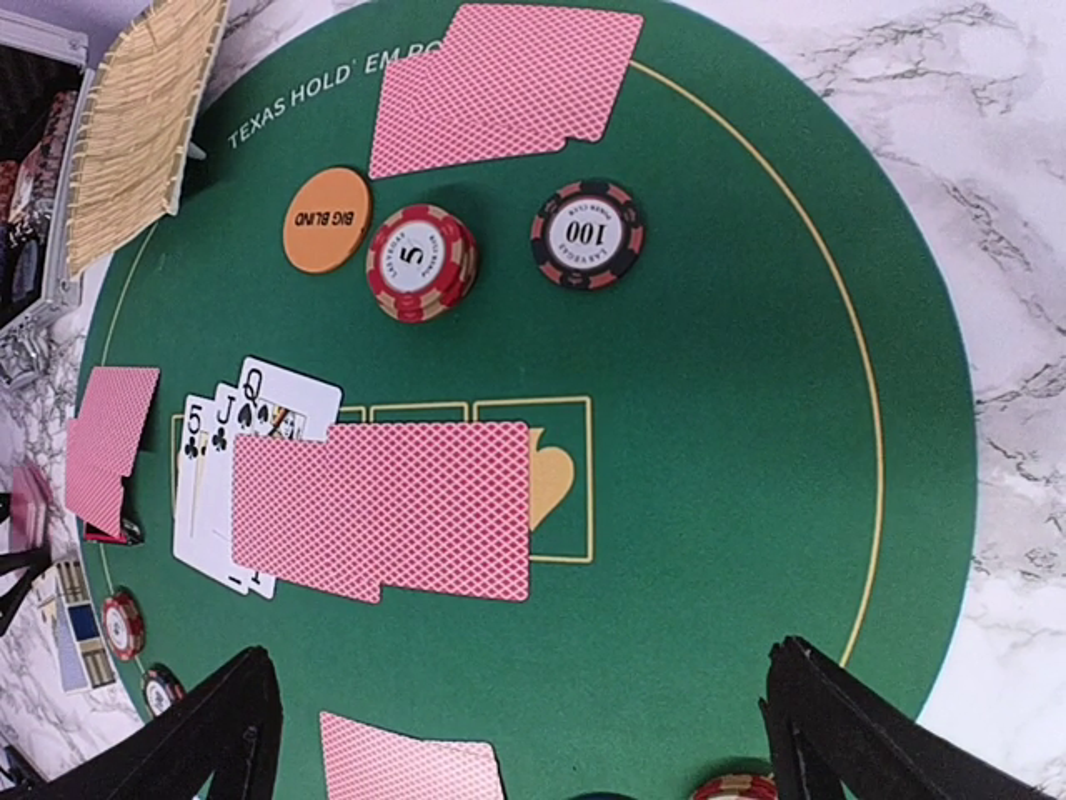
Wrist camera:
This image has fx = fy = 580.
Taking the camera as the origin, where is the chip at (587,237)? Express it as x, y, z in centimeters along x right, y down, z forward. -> 2.3, -5.4, 19.2
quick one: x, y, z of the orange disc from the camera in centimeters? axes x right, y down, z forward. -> -8.4, -7.6, 23.5
